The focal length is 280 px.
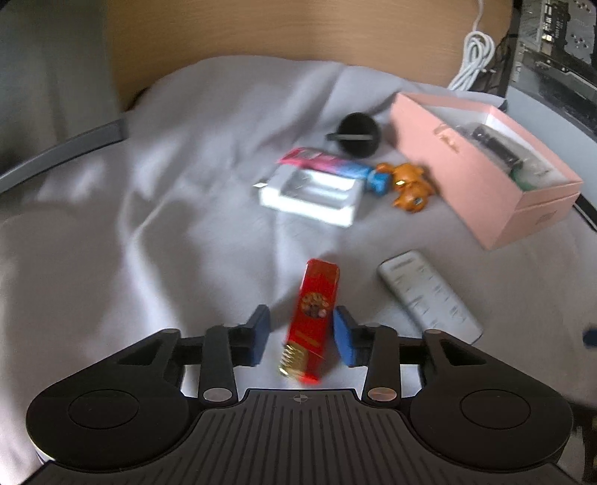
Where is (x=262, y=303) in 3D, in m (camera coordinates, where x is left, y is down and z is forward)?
(0.022, 0.036, 0.174)

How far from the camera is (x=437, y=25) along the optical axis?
0.292 metres

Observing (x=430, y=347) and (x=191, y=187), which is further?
(x=191, y=187)

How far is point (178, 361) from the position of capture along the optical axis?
0.077 metres

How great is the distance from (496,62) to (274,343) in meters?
0.517

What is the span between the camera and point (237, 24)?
0.245 meters

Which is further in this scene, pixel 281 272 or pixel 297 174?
pixel 297 174

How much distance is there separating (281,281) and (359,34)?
1.116 feet

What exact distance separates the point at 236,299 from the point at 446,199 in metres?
0.221

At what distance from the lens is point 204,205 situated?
24.2cm

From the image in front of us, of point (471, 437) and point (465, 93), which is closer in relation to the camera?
point (471, 437)

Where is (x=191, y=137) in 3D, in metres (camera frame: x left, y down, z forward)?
(0.101, -0.104, 0.239)

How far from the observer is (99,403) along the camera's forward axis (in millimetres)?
48

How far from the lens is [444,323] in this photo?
0.539 feet

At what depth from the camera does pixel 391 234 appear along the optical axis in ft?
0.722

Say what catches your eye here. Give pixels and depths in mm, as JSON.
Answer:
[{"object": "open pink cardboard box", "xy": [481, 164], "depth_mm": 196}, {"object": "slim white remote control", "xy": [429, 295], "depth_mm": 180}]

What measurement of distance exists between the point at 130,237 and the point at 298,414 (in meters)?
0.203

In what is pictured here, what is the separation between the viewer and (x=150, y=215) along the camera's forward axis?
8.68 inches
